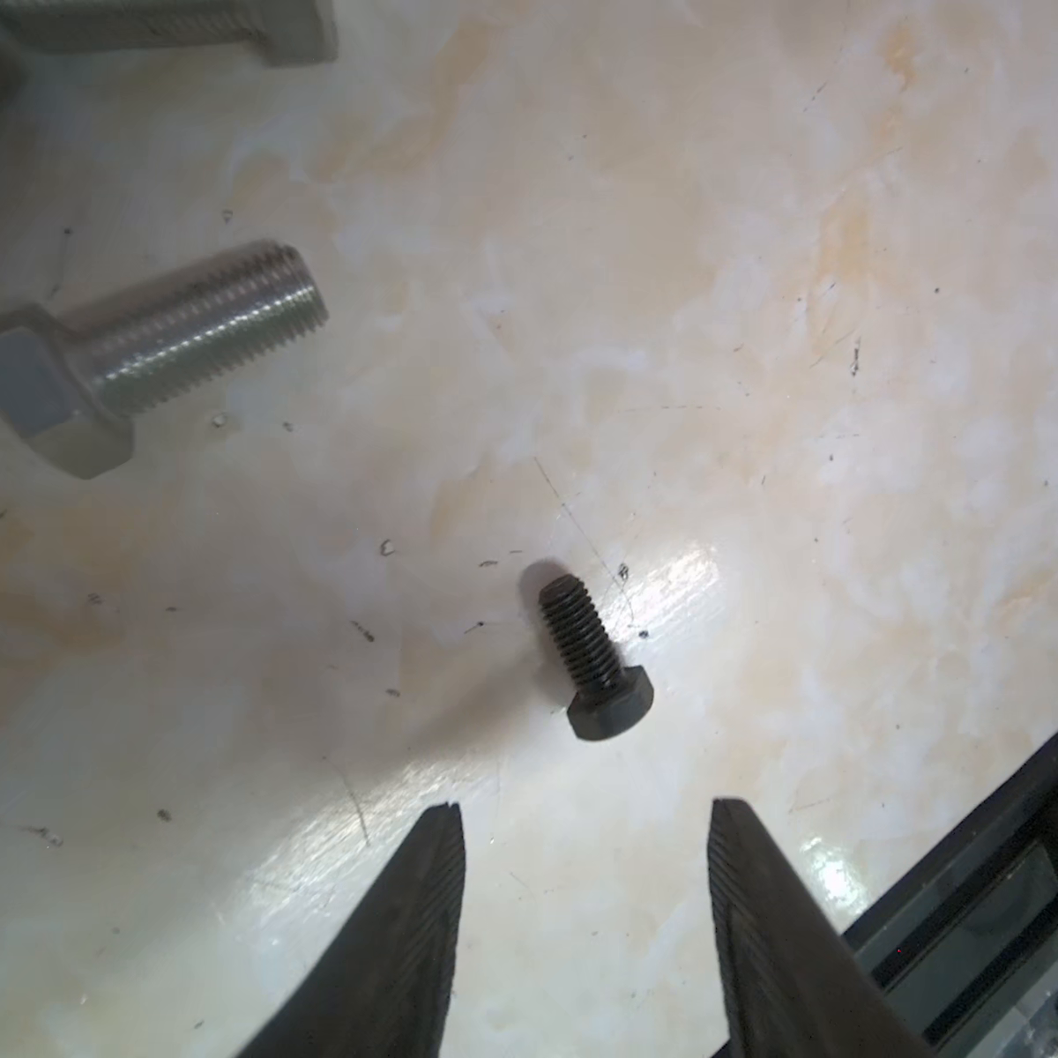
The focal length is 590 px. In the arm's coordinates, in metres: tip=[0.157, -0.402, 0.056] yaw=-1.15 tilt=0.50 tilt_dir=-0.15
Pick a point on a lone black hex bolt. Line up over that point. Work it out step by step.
Lone black hex bolt: at (596, 664)
Spot straight below the gripper: (518, 731)
Gap right in the picture ≈ 0.015 m
Gap up in the picture ≈ 0.017 m
Picture right, in the arm's axes = (cos(yaw), sin(yaw)) = (cos(-1.15), sin(-1.15)) = (0.408, -0.913)
Picture up, in the arm's axes = (-sin(yaw), cos(yaw)) = (0.913, 0.408)
Move = gap right × picture right + gap up × picture up = 0.015 × (0.408, -0.913) + 0.017 × (0.913, 0.408) = (0.022, -0.007) m
Goal = tip + move = (0.157, -0.402) + (0.022, -0.007) = (0.179, -0.409) m
Distance to move = √(0.022² + (-0.007)²) = 0.023 m
Lined up before the move (within 0.02 m)? 0.023 ≥ 0.02, so no
